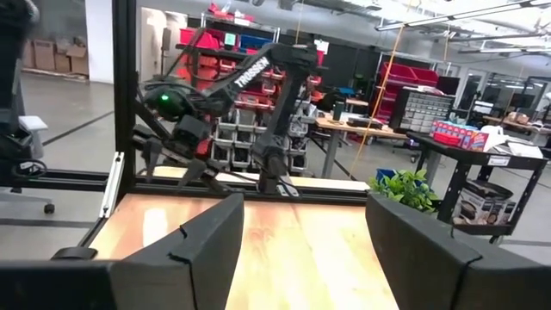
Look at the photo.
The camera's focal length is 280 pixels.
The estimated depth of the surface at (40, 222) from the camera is 5.6 feet.
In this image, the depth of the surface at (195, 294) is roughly 0.2 feet.
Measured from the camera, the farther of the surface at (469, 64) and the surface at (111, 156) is the surface at (469, 64).
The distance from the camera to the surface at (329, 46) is 14.7 feet.
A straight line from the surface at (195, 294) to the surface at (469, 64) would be 19.0 feet long.
